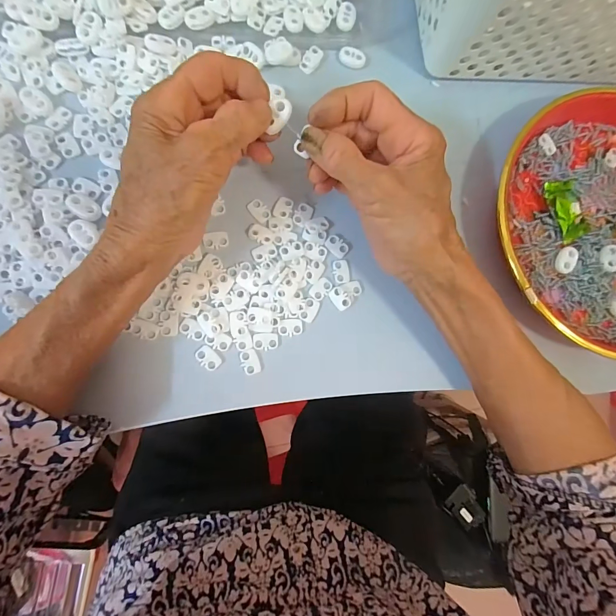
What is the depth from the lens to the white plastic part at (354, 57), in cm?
29.7
